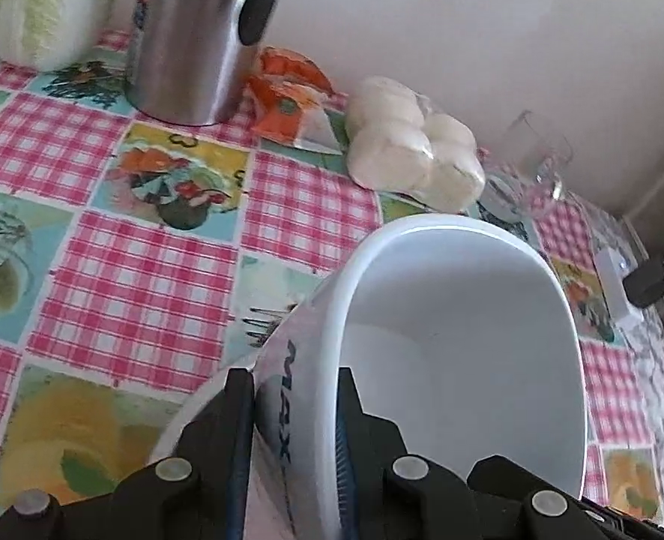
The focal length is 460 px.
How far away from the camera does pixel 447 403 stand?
0.167 meters

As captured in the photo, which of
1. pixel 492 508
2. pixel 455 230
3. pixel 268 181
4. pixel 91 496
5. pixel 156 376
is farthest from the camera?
pixel 268 181

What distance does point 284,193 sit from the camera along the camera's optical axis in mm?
400

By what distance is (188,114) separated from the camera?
0.400m

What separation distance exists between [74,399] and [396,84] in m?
0.428

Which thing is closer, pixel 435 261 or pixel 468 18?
pixel 435 261

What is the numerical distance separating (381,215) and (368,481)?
369mm

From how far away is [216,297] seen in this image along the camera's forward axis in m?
0.312

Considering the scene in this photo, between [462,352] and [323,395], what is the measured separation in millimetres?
95

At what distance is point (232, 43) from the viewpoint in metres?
0.361

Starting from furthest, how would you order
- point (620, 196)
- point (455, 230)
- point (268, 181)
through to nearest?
point (620, 196) → point (268, 181) → point (455, 230)

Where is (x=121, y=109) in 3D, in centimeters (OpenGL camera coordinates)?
(-19.9, 15.4, -38.8)

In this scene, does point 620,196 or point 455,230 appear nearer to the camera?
point 455,230

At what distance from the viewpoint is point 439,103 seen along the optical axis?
2.003 feet

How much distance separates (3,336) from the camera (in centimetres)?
22.7

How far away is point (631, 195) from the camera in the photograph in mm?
743

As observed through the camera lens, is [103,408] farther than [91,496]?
Yes

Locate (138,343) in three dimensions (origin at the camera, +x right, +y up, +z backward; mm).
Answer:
(-120, -46, -267)

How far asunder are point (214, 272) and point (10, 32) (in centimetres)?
30.2

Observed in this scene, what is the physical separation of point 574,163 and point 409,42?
0.361 metres

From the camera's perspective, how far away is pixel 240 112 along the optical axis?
0.454 metres

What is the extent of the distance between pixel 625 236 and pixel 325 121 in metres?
0.608

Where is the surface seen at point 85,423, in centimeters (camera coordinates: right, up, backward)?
(-13.8, -8.8, -22.4)
